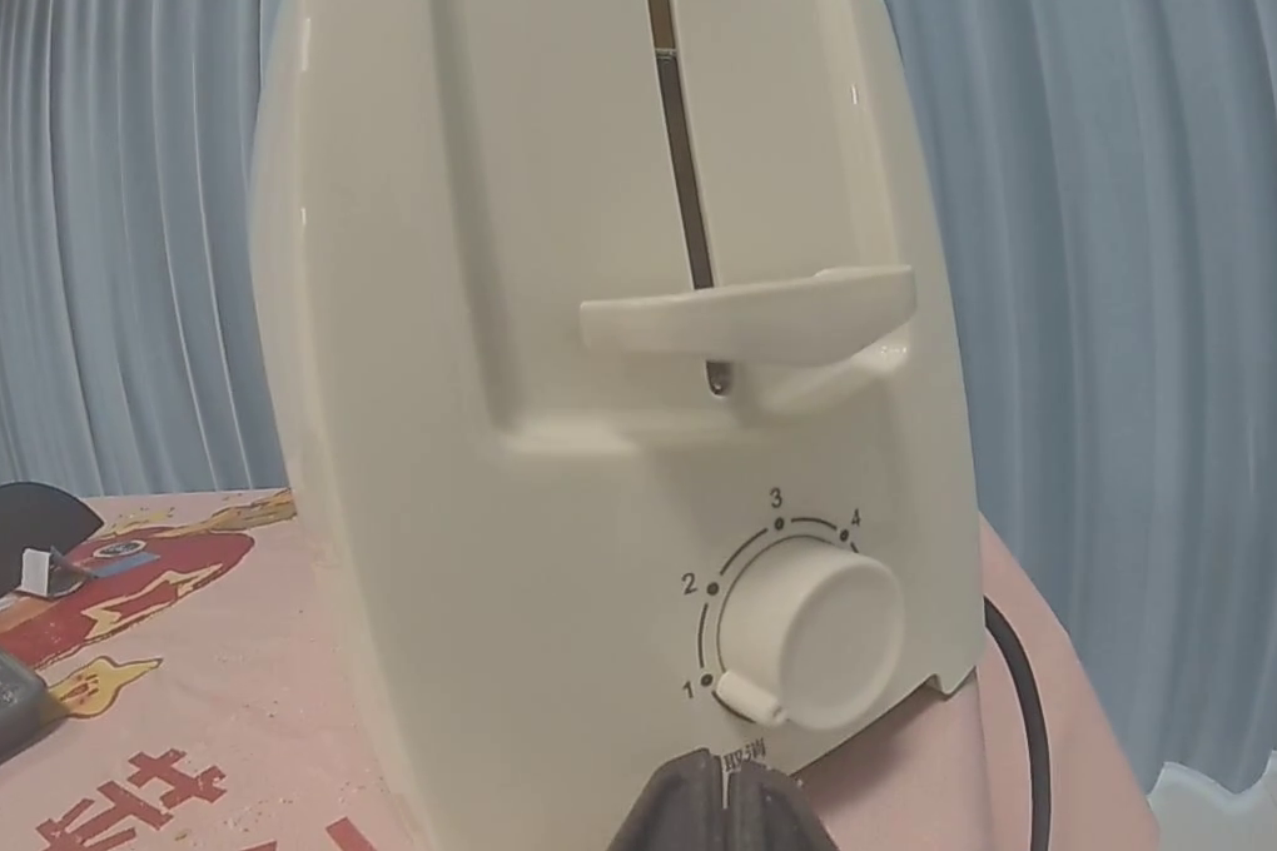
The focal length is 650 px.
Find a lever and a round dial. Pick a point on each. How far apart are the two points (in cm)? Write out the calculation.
Lever: pixel (785, 323), depth ≈ 8.0 cm
Round dial: pixel (810, 636), depth ≈ 9.0 cm
Offset across the image ≈ 4.3 cm
Depth offset = 9.0 - 8.0 = 1.0 cm
Straight-line distance = sqrt(offset across the image^2 + depth offset^2) = sqrt(4.3^2 + 1.0^2) = 4.4 cm
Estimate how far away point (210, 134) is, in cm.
105.4
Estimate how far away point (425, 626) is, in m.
0.08
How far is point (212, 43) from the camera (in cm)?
101.7
